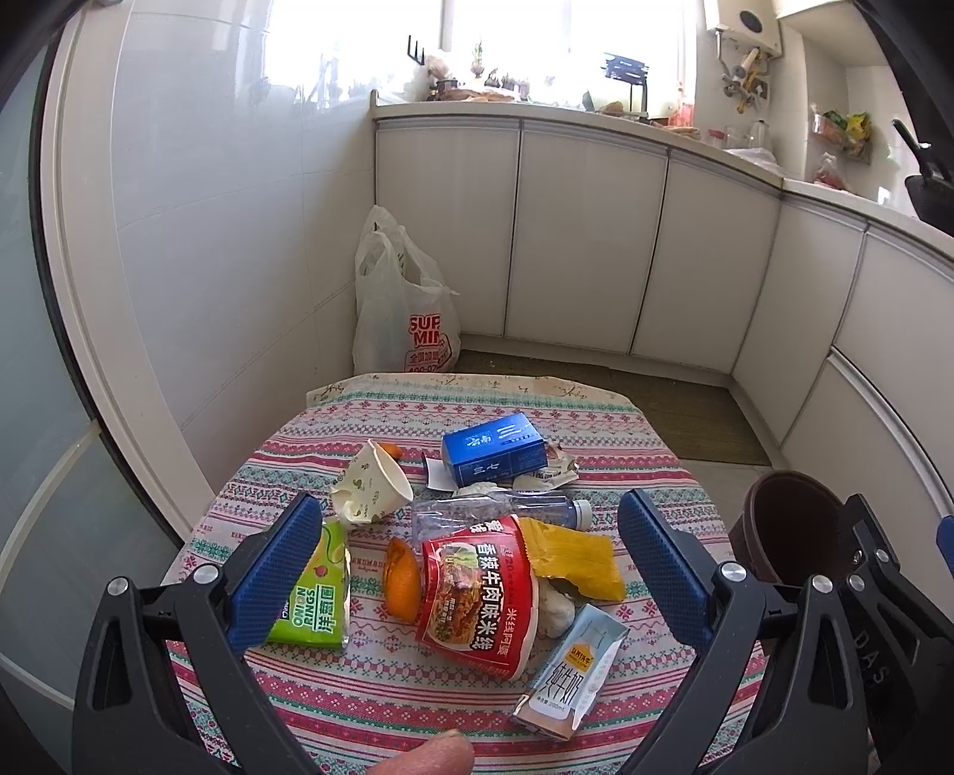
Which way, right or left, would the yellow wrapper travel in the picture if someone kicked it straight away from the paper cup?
Right.

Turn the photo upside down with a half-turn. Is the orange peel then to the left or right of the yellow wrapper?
Right.

